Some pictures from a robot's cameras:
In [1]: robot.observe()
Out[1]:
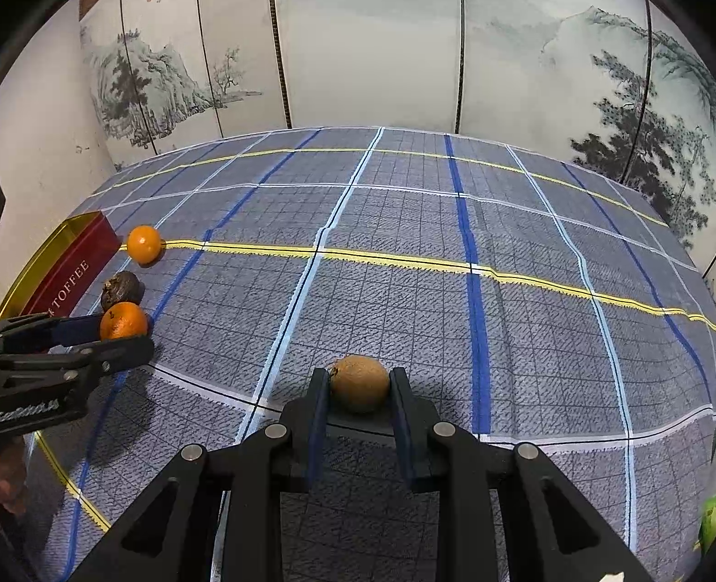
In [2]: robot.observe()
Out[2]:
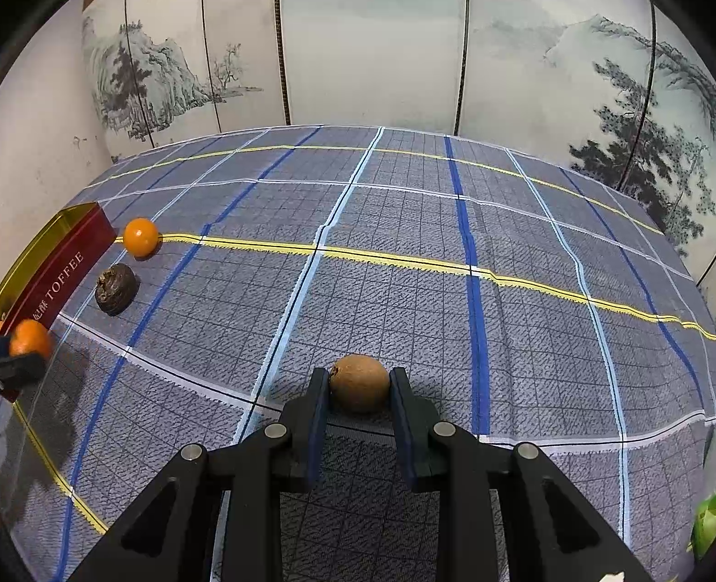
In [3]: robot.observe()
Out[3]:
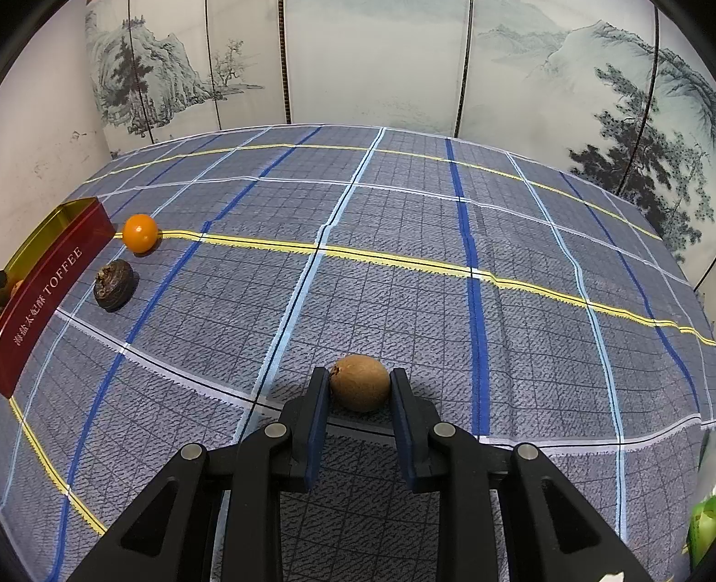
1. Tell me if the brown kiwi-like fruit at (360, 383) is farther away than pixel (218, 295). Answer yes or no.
No
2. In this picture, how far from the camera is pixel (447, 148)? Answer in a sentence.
The depth is 0.352m.
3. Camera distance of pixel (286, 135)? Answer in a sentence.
The depth is 0.384m.
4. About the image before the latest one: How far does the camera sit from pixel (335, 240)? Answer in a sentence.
That's 0.198m.
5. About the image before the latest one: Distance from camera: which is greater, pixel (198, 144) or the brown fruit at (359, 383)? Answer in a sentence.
Pixel (198, 144) is further away.
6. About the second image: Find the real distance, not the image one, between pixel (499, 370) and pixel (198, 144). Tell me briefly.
0.589m or so.
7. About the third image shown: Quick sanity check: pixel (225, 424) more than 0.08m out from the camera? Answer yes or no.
Yes
